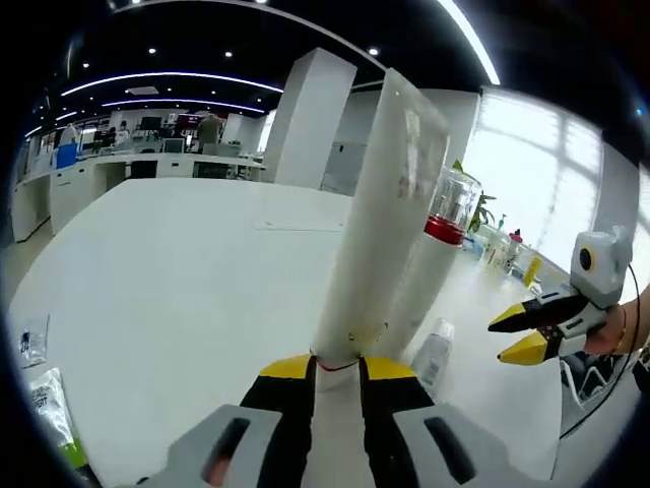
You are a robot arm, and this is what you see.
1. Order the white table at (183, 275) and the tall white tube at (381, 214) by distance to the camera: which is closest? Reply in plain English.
The tall white tube is closer.
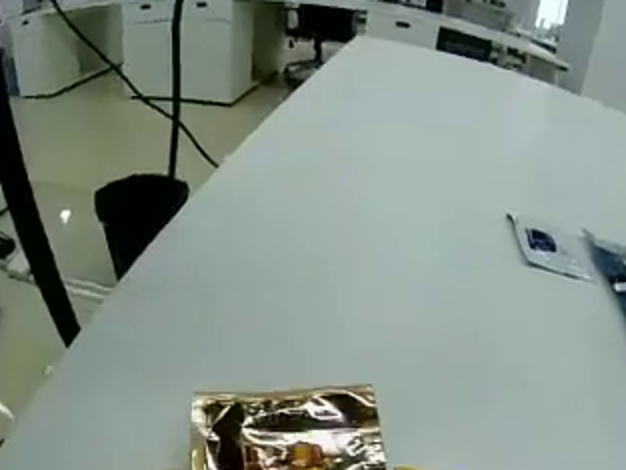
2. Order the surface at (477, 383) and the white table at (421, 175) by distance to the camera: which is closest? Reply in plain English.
The surface at (477, 383) is closer.
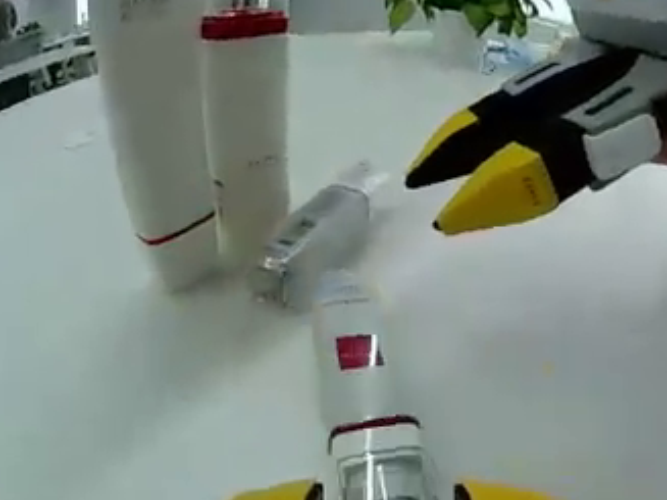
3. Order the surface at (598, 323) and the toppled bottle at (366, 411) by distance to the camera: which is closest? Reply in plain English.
The toppled bottle at (366, 411) is closer.
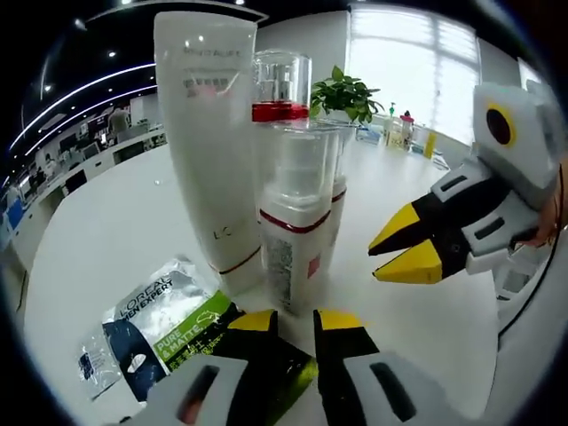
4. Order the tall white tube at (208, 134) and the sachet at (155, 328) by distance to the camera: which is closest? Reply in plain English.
The tall white tube is closer.
